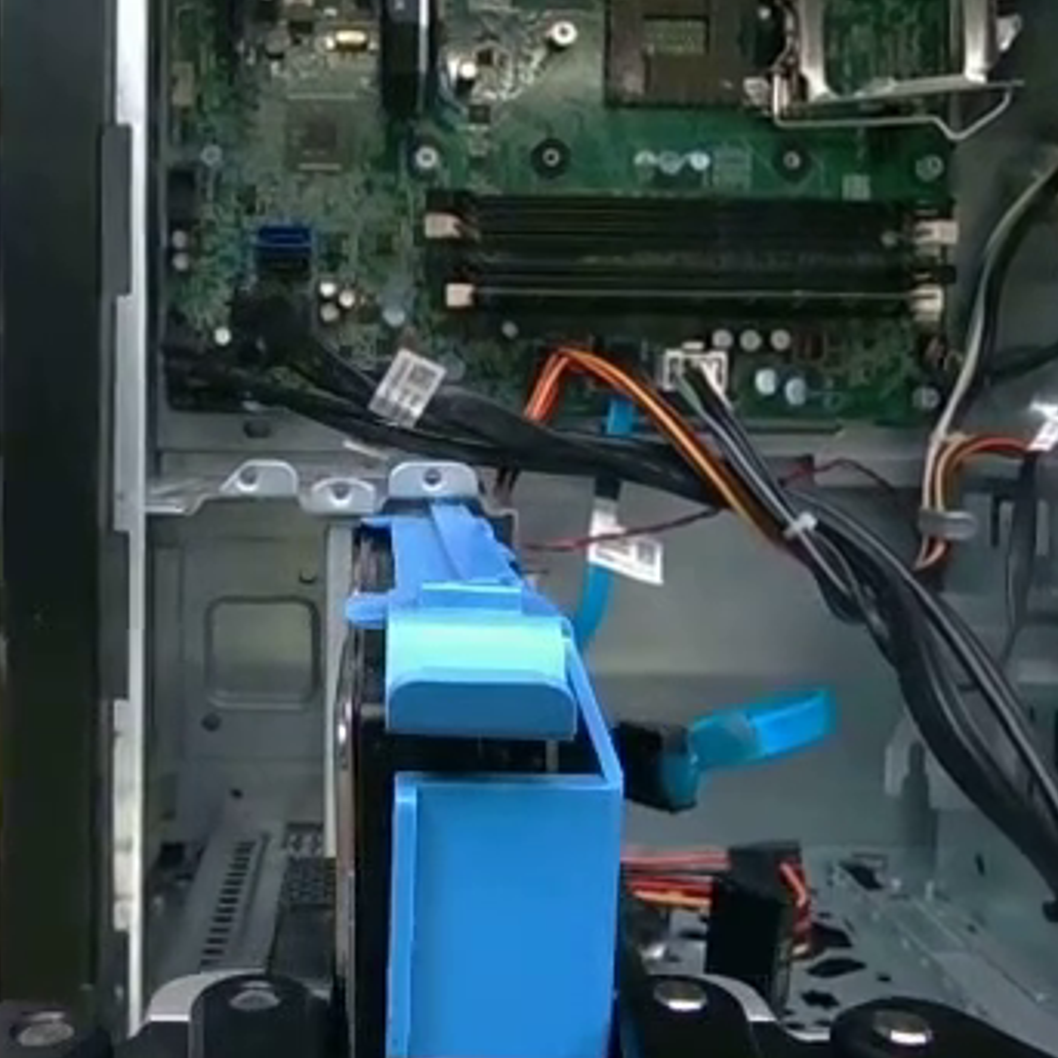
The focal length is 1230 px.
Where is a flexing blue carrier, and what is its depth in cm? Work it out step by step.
Pixel: (507, 855)
Edge pixels: (397, 795), (618, 775)
Size in pixels = sqrt((618 - 397)**2 + (795 - 775)**2) = 222 px
Physical size ~ 2.0 cm
Distance = focal length * physical size / size in pixels = 1230 * 2.0 / 222 = 11.1 cm
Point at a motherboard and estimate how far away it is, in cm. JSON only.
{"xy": [553, 32], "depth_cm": 37.6}
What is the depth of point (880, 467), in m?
0.386
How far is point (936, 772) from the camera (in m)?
0.341
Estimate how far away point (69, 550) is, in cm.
22.5
